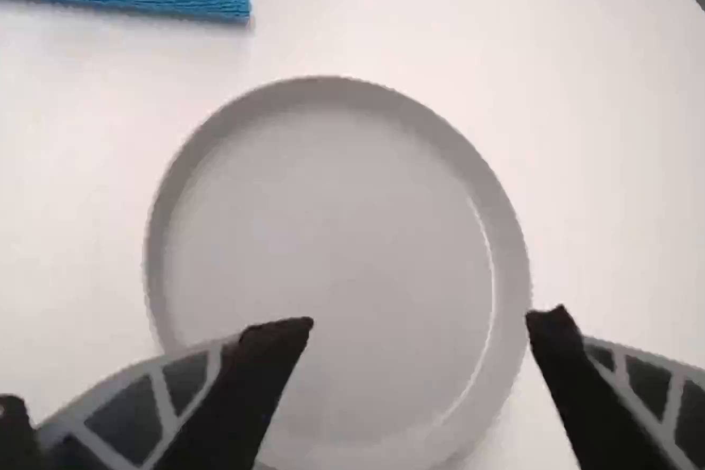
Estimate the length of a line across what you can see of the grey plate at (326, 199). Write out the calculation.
Real size ≈ 18.6 cm
Edge pixels: (208, 120), (479, 435)
Size in the image = √((479 - 208)² + (435 - 120)²) = 416 px
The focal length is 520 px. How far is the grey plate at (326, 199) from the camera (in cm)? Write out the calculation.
Depth = focal length × real size / size in the image = 520 × 18.6 / 416 = 23.2 cm
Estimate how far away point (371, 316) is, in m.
0.24
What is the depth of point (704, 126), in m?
0.47
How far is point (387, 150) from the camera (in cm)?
28.1
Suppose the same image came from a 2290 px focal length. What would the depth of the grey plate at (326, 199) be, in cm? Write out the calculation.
Depth = focal length × real size / size in the image = 2290 × 18.6 / 416 = 102.4 cm
